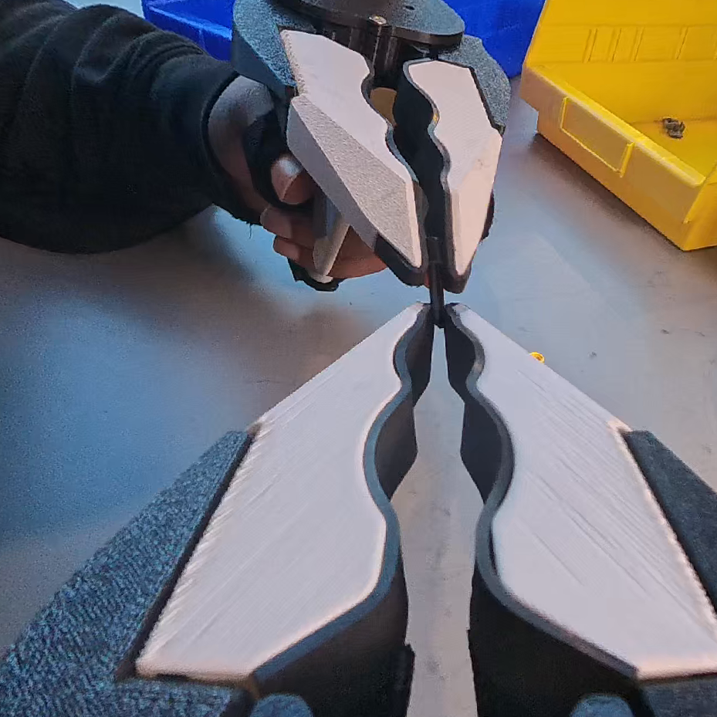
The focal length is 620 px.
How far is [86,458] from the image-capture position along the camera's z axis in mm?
247

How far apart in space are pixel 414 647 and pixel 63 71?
303mm

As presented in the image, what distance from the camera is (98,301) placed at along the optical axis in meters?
0.317

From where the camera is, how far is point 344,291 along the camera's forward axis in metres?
0.329

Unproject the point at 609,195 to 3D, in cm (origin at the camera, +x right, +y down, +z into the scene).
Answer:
(18.2, -11.6, 42.4)

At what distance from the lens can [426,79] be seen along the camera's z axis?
0.650ft

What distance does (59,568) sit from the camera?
0.214 metres

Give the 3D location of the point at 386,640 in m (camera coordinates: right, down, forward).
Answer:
(0.004, 0.033, 0.072)

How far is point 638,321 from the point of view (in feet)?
1.043

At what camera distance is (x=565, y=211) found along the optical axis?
404 mm

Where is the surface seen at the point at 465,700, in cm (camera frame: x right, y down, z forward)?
(3.3, 10.1, 17.9)

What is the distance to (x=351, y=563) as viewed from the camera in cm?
7.5

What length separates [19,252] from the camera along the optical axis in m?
0.345
